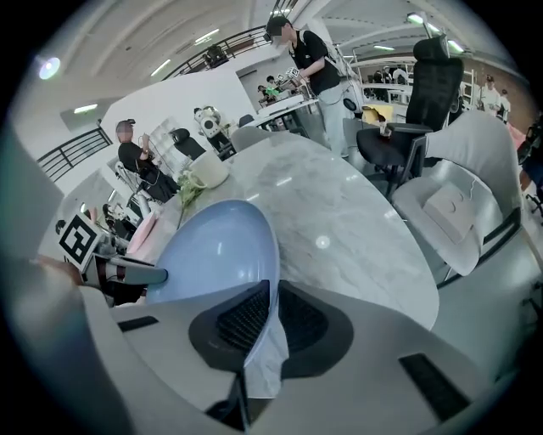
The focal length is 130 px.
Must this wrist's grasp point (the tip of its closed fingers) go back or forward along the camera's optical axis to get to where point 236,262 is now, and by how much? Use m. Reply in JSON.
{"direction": "forward", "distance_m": 0.033}

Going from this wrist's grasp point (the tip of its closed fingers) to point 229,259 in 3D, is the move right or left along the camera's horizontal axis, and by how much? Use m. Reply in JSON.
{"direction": "left", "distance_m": 0.047}

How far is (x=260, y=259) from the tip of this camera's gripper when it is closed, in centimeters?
2.4

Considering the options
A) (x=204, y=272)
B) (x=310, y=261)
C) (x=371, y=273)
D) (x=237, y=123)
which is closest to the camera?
(x=371, y=273)

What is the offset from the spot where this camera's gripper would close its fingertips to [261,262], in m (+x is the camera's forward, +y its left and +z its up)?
(0.018, 0.006, 0.010)

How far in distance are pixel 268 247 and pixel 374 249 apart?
0.349 ft

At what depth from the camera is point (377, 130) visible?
693 mm

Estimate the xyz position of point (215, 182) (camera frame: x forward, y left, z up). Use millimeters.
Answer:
(344, 169, 106)

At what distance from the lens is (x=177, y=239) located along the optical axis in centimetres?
17.4

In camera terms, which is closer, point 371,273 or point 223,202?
point 371,273

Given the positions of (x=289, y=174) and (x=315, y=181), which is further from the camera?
(x=289, y=174)

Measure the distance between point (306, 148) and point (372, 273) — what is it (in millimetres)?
290

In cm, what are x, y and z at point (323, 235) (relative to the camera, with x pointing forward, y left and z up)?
(13.8, -5.5, -1.9)

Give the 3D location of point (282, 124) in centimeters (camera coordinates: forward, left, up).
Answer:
(314.7, -21.9, 268.0)

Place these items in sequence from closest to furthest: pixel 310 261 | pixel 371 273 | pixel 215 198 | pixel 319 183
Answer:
1. pixel 371 273
2. pixel 310 261
3. pixel 319 183
4. pixel 215 198

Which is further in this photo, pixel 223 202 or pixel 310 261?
pixel 223 202

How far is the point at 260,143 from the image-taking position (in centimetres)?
46.1

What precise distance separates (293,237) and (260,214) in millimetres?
50

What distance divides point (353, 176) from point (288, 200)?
0.107 metres

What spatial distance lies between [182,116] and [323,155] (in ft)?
12.888

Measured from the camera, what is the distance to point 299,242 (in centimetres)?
14.5

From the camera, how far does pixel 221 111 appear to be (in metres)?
2.500

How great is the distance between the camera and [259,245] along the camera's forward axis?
0.431ft

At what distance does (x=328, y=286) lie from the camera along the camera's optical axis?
10.5cm

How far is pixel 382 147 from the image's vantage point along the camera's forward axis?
1.946 feet

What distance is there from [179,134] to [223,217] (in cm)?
157.5

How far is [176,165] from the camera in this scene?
2936 mm
